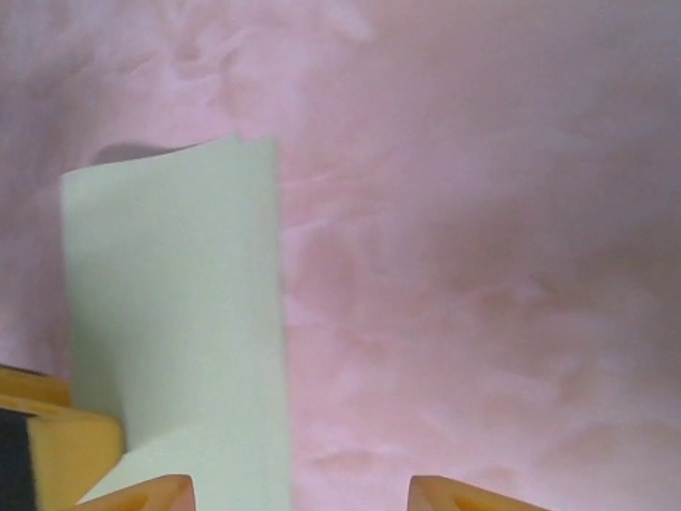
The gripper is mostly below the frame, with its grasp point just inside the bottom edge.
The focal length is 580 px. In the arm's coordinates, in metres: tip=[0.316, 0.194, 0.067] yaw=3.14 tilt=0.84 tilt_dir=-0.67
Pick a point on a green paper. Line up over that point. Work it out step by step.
Green paper: at (169, 234)
Spot straight below the gripper: (462, 440)
Offset right in the image ~ -0.109 m
Offset up in the image ~ 0.058 m
Image right, in the arm's axes = (cos(yaw), sin(yaw)) = (cos(3.14), sin(3.14)) = (-1.000, 0.002)
Image up, in the arm's axes = (-sin(yaw), cos(yaw)) = (-0.002, -1.000)
Move = offset right * image right + offset up * image up = -0.109 * (-1.000, 0.002) + 0.058 * (-0.002, -1.000) = (0.109, -0.058) m
New position = tip + move = (0.316, 0.194) + (0.109, -0.058) = (0.425, 0.136) m
Length of the move = sqrt(0.109**2 + (-0.058)**2) = 0.123 m
Lined up before the move (within 0.02 m)? 0.123 >= 0.02, so no
